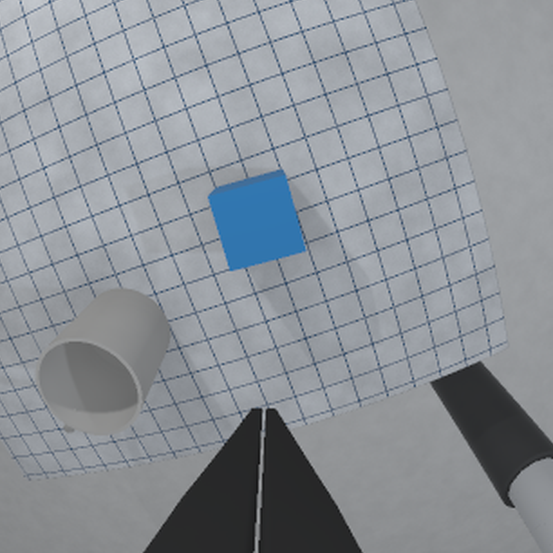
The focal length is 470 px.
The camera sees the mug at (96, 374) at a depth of 15.5 in.
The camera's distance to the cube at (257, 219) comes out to 13.0 in.
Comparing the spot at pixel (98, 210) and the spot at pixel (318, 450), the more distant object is the spot at pixel (318, 450).
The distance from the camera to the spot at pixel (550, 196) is 43.9 in.
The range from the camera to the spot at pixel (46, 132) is 14.1 in.
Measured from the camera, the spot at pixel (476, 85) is 40.4 in away.
